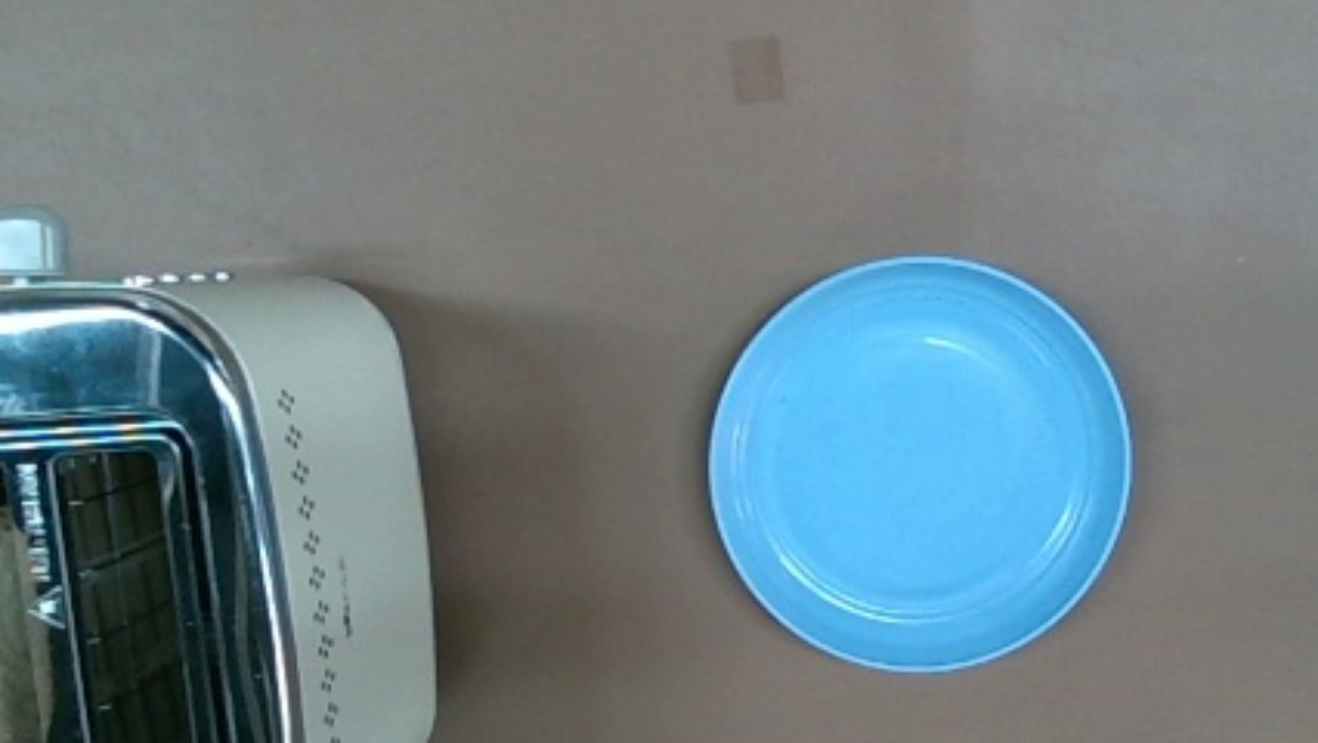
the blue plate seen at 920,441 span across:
19.8 centimetres.
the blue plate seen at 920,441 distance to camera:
58.1 centimetres.
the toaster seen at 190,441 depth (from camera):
39.9 centimetres.
